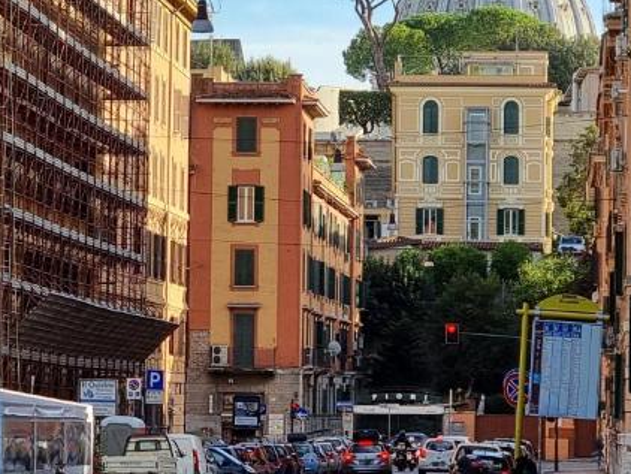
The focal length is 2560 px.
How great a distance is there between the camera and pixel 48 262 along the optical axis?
72.3m

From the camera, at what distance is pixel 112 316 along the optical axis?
7765 cm

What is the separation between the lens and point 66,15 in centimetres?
7330

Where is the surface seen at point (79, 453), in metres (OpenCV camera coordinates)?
(-4.43, 4.08, 48.04)

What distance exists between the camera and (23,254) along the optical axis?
225 ft

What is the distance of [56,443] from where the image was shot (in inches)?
1797

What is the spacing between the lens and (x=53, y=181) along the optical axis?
2859 inches

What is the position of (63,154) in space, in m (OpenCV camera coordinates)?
(-7.38, -2.41, 74.74)

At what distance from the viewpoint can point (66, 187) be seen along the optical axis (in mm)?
75140

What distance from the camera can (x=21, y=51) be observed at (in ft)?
221

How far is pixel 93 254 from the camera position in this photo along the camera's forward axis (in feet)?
260
